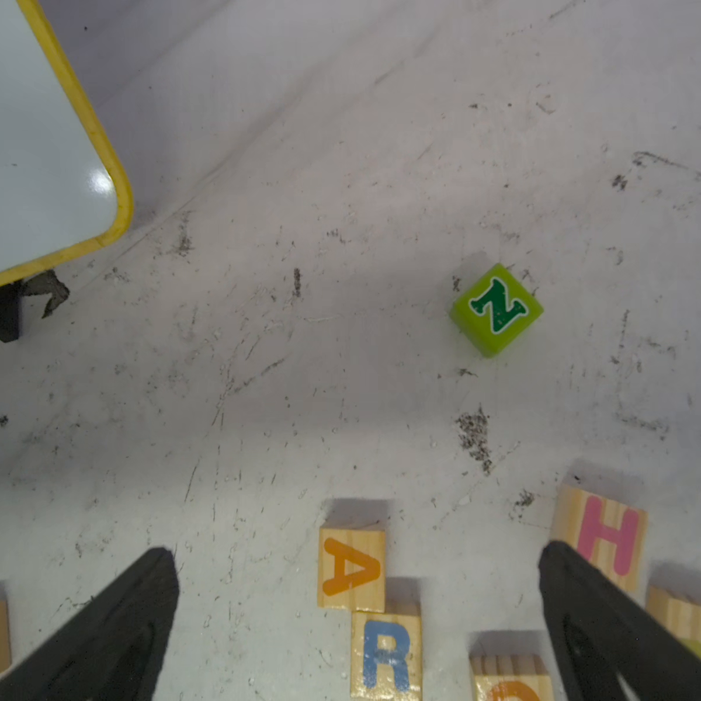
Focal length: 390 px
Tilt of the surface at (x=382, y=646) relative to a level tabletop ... 1 deg
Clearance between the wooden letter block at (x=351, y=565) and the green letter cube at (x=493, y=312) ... 3.4 inches
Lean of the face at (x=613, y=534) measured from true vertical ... 89 deg
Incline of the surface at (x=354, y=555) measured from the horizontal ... 1 deg
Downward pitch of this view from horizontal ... 77 deg
